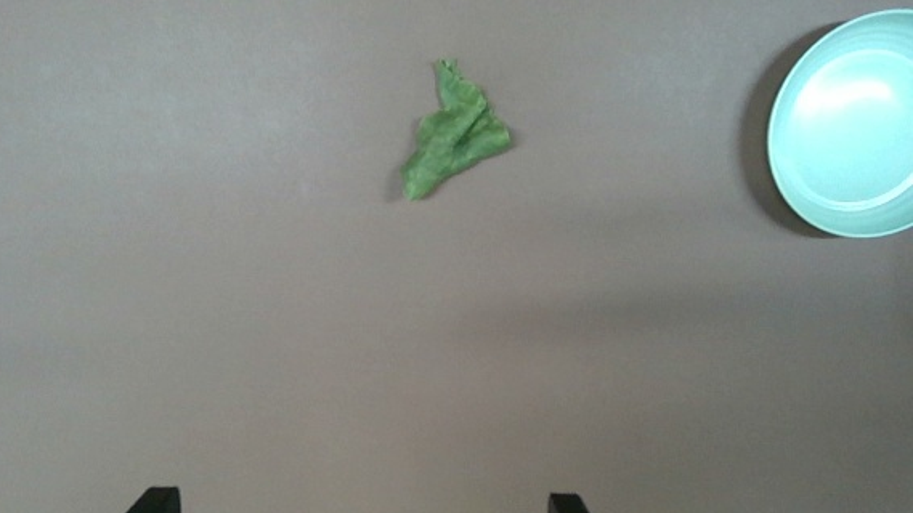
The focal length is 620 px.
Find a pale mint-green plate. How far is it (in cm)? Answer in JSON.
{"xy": [848, 122], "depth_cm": 57.3}
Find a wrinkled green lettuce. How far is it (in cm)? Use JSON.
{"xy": [456, 153], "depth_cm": 57.2}
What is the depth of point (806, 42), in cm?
56.3
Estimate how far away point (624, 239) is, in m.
0.605
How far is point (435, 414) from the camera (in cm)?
64.6
